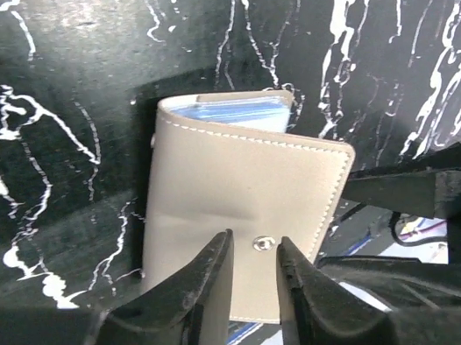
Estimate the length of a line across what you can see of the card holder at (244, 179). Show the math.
True span ~ 10.9 cm
Opposite edges: (234, 318), (260, 92)
Span in the image = sqrt((260 - 234)**2 + (318 - 92)**2) = 227 px
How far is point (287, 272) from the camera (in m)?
0.099
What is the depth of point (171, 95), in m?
0.147
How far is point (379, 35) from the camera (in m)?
0.220
